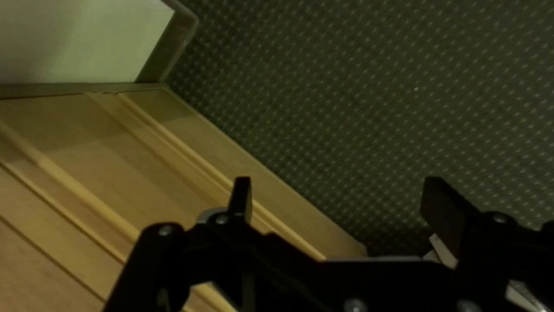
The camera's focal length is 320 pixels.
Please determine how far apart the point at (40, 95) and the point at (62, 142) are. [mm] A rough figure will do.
107mm.
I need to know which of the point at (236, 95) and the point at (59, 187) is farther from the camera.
The point at (236, 95).
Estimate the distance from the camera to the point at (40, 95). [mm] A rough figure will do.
455mm.
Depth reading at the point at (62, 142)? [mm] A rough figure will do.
405mm.
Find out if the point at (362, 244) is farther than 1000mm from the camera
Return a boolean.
False
